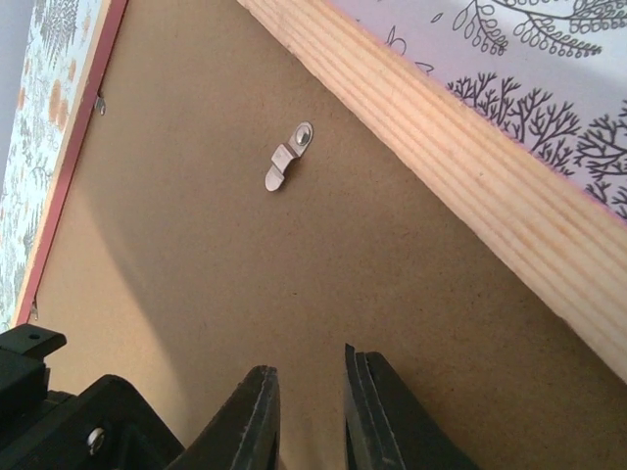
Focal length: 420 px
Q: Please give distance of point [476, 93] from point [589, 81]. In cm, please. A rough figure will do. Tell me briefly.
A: Straight line: 2cm.
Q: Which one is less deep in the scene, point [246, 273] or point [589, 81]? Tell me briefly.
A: Point [589, 81], by the look of it.
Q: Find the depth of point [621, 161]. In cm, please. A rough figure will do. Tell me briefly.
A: Close to 8cm.
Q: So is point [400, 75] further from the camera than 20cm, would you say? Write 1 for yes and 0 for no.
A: 0
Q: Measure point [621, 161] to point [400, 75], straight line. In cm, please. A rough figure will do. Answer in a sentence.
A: It comes to 4cm.
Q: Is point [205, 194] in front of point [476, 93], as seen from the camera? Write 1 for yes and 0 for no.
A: 0
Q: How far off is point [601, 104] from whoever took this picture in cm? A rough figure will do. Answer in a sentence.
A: It's 8cm away.
